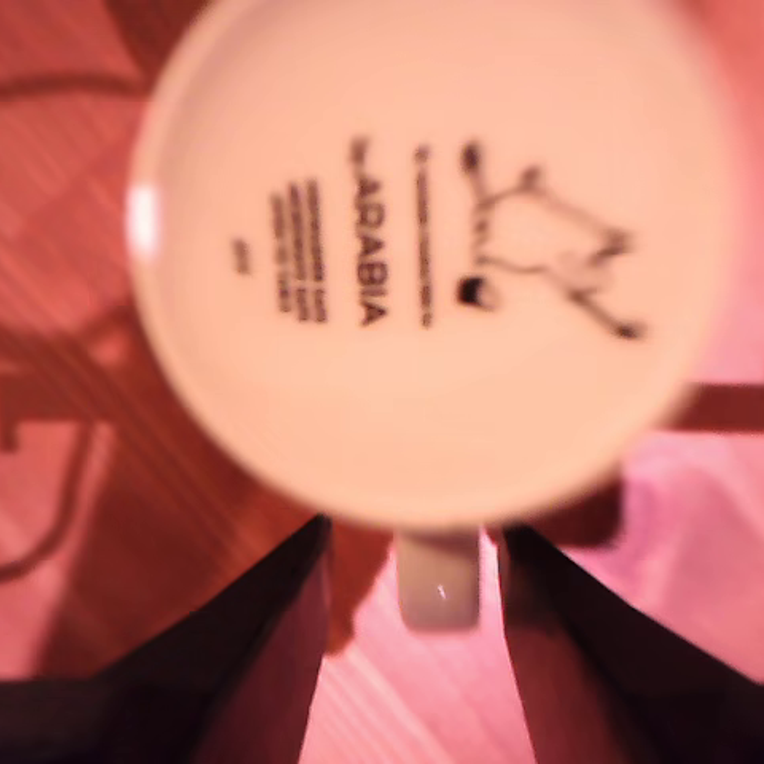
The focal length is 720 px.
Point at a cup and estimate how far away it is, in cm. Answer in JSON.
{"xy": [430, 229], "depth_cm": 8.4}
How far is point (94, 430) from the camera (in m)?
0.175
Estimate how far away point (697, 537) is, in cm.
17.1
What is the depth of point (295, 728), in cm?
10.5
